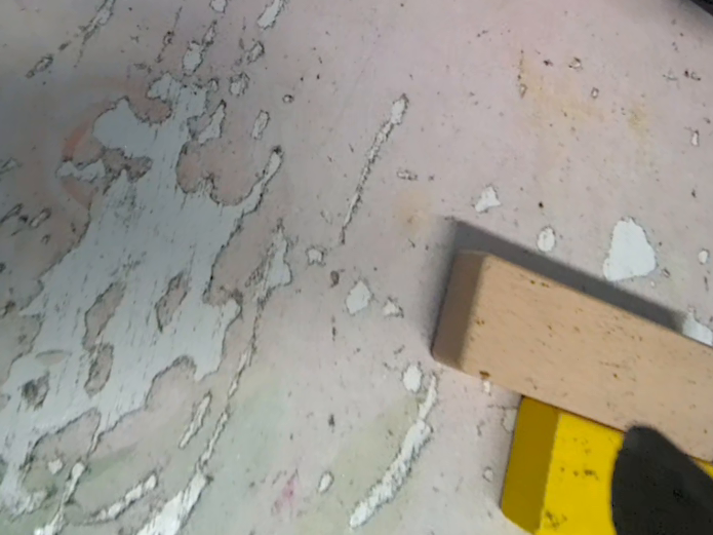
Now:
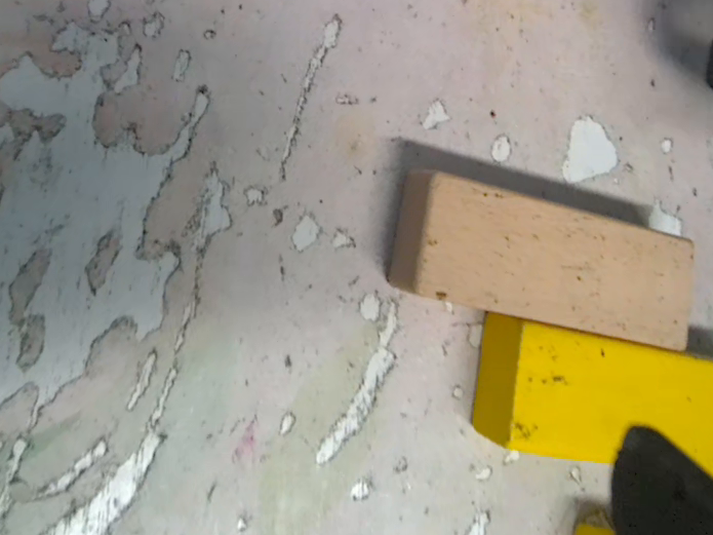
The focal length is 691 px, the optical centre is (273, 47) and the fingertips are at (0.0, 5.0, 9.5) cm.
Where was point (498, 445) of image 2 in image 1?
[525, 531]
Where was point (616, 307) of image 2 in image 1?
[648, 409]
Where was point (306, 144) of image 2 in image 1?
[366, 212]
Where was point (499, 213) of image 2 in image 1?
[544, 301]
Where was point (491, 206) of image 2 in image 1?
[537, 294]
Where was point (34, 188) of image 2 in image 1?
[117, 223]
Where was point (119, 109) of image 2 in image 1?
[200, 158]
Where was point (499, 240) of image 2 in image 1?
[541, 327]
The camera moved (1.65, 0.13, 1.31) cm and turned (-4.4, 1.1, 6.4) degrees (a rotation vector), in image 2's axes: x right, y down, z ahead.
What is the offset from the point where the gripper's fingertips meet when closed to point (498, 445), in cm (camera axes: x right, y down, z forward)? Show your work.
Same point in image 1: (525, 531)
Lens distortion: small
Without the rotation = (525, 531) rotated by (4.4, -1.1, -6.4) degrees = (545, 425)
Disparity in x = 545 - 498 = 47 px
Pixels from centre = 545 - 273 = 272 px
Depth = (focal length * move right - pixels from centre * move ahead) / disparity = (691 * 1.65 - 272 * 1.31) / 47 = (1140.15 - 356.32) / 47 = 783.83 / 47 = 16.7 cm
Right of the camera ≈ 5.4 cm
Down from the camera ≈ 8.9 cm
From the fingertips = (right, down, depth) - fingertips = (5.4, 8.9, 16.7) - (0.0, 5.0, 9.5) = (5.4, 3.9, 7.2) cm
If I closed now, would that point be between the fingertips? no
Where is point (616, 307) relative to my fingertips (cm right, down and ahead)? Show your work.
Same point in image 1: (648, 409)
Lens distortion: small
Without the rotation = (648, 409) rotated by (4.4, -1.1, -6.4) degrees = (652, 300)
Disparity in x = 652 - 616 = 36 px
Pixels from centre = 652 - 273 = 379 px
Depth = (focal length * move right - pixels from centre * move ahead) / disparity = (691 * 1.65 - 379 * 1.31) / 36 = (1140.15 - 496.49) / 36 = 643.66 / 36 = 17.9 cm
Right of the camera ≈ 8.9 cm
Down from the camera ≈ 6.3 cm
From the fingertips = (right, down, depth) - fingertips = (8.9, 6.3, 17.9) - (0.0, 5.0, 9.5) = (8.9, 1.3, 8.4) cm
If I closed now, would that point be between the fingertips? no
